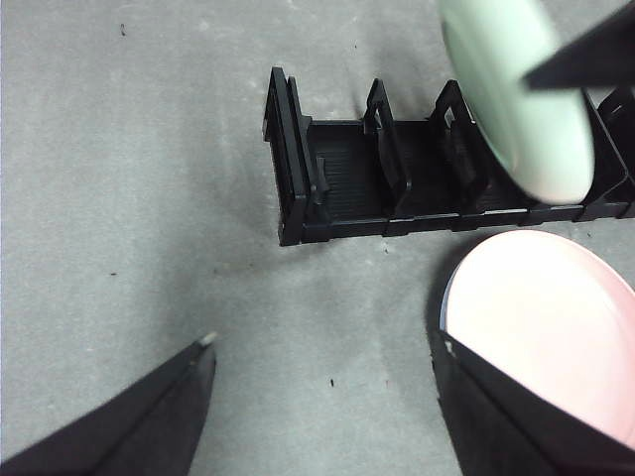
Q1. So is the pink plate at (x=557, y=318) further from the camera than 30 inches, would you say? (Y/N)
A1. N.

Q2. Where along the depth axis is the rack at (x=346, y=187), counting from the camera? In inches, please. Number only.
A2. 16.0

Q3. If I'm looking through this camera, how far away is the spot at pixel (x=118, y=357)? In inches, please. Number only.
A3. 12.3

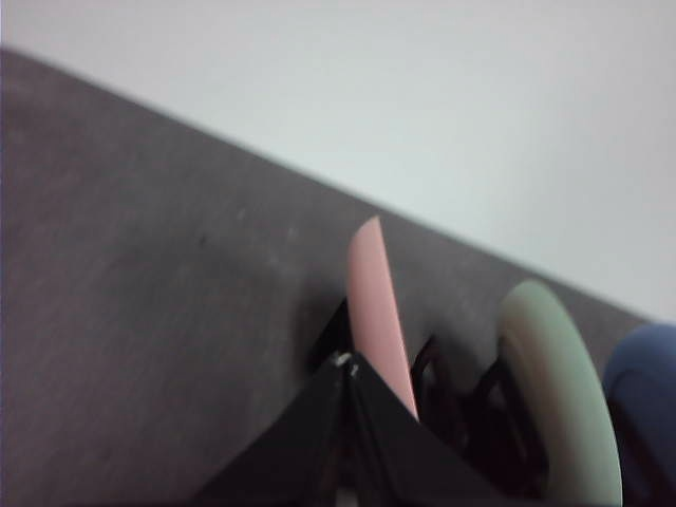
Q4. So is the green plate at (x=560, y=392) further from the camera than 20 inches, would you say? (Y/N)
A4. N.

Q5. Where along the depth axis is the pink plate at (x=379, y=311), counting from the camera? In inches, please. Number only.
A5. 10.5

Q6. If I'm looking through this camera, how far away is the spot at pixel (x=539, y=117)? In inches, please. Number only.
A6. 28.0

